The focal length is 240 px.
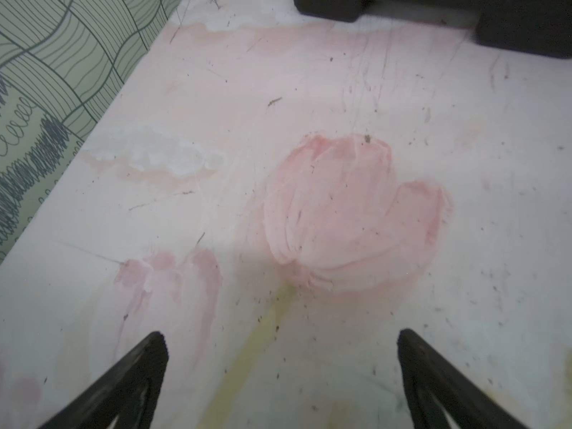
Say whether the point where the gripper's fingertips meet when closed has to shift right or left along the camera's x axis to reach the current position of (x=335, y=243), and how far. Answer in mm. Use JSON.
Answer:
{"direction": "right", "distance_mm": 31}

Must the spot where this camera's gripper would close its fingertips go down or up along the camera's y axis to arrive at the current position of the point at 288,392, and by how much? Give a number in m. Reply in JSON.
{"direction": "down", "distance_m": 0.033}

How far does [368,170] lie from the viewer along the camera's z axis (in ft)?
0.522

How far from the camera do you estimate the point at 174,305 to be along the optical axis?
145 mm

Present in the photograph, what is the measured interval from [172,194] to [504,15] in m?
0.255

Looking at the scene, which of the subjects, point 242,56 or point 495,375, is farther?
point 242,56

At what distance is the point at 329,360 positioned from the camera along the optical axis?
121 mm

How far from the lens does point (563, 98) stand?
0.155 metres

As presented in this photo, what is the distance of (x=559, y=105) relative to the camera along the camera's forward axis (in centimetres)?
15.4

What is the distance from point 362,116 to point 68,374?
0.800ft

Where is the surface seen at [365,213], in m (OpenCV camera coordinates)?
(0.048, -0.001, 0.148)

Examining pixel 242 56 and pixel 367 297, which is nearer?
pixel 367 297

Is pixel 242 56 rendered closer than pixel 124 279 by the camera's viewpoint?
No

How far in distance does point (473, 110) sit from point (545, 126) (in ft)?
0.129

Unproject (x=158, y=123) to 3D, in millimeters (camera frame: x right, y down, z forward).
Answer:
(-115, -77, 214)

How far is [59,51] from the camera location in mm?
235

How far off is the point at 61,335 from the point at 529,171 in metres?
0.298

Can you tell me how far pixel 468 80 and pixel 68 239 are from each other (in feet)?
1.035

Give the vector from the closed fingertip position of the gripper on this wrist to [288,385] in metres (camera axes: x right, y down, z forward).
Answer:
(0.003, 0.030, 0.024)

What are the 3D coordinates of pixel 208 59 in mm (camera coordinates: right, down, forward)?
(-79, -146, 238)

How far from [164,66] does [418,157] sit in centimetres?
25.6

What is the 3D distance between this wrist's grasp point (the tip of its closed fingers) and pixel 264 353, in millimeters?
38

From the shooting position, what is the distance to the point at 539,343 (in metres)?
0.110

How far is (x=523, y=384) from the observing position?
4.17 inches

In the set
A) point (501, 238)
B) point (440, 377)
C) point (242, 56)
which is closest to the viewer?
point (440, 377)

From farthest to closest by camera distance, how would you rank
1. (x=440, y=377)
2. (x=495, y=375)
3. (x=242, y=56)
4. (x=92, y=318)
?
(x=242, y=56) → (x=92, y=318) → (x=495, y=375) → (x=440, y=377)

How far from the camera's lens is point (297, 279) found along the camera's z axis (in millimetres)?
139
